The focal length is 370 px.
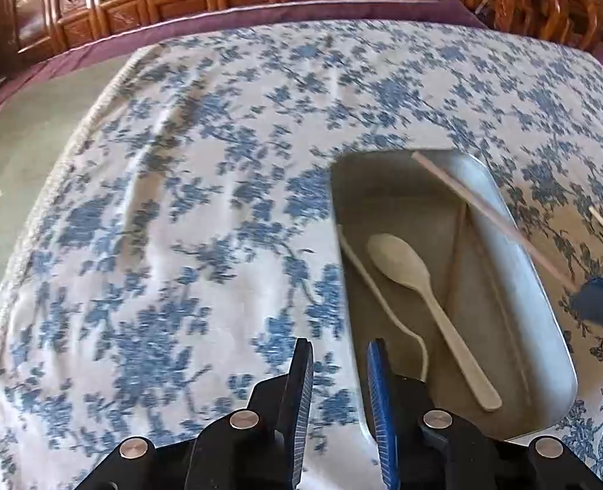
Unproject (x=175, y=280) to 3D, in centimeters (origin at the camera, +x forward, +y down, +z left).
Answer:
(27.2, 2.6, 9.8)

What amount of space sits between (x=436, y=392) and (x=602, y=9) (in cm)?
101.7

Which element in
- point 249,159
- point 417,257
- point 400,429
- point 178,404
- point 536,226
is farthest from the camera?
point 249,159

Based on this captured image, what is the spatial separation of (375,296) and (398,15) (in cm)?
101.4

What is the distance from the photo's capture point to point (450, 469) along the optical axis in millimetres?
59

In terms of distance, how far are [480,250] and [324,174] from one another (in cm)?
15.4

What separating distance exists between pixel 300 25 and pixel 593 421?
706 millimetres

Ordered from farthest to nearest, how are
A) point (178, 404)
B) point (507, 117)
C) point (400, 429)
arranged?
point (507, 117) > point (178, 404) > point (400, 429)

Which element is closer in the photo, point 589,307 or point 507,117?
point 589,307

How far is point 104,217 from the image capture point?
0.323 m

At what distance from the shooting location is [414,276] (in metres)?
0.239

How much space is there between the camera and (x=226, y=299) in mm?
261

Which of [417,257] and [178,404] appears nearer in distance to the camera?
[178,404]

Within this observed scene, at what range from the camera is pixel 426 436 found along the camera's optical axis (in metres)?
0.072

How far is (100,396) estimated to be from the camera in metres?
0.218

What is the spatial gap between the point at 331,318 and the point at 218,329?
0.079 metres

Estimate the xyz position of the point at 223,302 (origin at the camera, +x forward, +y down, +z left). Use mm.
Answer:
(259, 41, 57)

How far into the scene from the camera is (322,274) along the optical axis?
26.7 centimetres

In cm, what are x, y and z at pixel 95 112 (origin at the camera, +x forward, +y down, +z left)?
(45.8, -19.7, 31.2)

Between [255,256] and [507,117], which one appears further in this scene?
[507,117]

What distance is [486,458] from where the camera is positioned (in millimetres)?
60

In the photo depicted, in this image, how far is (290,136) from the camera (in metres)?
0.370

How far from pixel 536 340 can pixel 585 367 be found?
67mm
